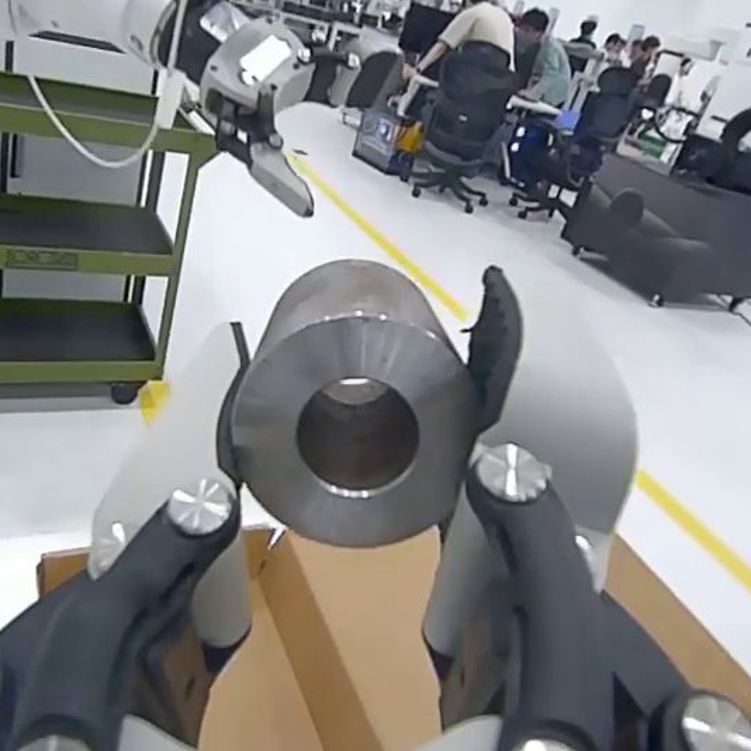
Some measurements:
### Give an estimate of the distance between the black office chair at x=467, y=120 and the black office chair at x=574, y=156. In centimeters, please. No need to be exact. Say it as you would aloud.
sixty-four centimetres

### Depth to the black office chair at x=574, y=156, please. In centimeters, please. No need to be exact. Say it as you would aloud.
three hundred seventy-one centimetres

